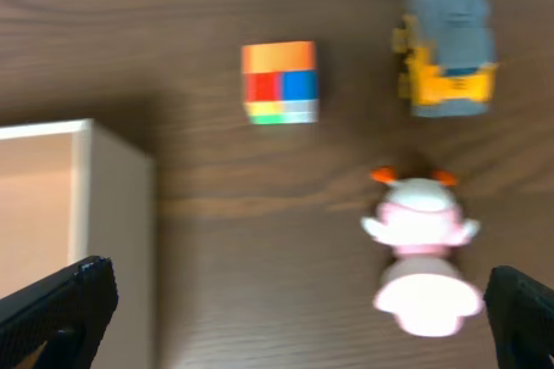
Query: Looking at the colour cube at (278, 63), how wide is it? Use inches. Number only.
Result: 2.1
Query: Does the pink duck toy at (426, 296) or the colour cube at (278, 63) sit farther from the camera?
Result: colour cube
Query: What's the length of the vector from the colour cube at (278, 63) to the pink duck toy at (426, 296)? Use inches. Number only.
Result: 7.5
